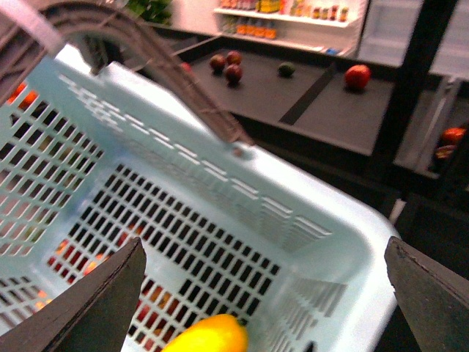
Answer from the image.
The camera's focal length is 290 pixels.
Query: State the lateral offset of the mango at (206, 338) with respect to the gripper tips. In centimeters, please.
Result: left 3.8
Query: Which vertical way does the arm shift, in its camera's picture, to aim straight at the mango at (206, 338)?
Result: down
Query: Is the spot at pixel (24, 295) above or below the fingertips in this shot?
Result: below
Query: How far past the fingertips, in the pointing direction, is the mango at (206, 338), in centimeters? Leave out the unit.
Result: 10.1
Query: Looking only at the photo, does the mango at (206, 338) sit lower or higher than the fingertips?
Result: lower
